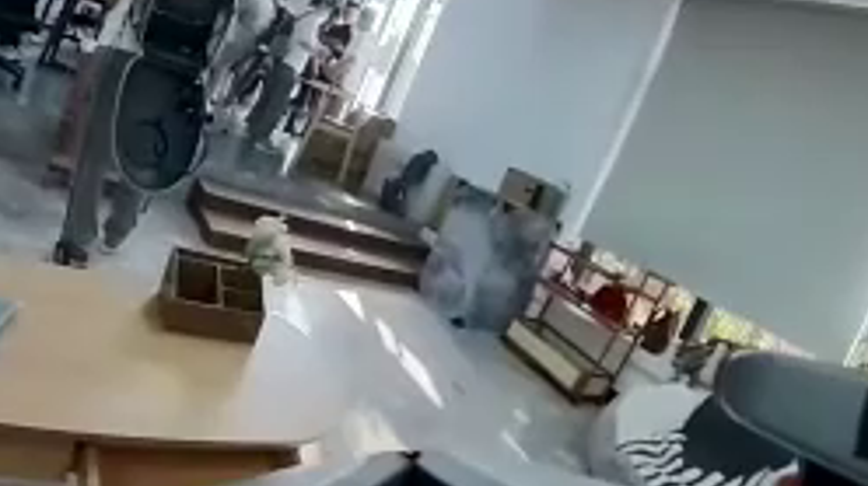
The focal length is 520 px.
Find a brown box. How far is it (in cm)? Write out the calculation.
Location: (215, 298)
Edge pixels: (163, 286), (263, 306)
Apparent span = sqrt((263 - 163)**2 + (306 - 286)**2) = 102 px
Real span ~ 21.4 cm
Distance = focal length * real span / apparent span = 520 * 21.4 / 102 = 109.1 cm
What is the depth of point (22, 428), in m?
0.550
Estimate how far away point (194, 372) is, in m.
0.842
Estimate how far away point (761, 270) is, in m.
2.361
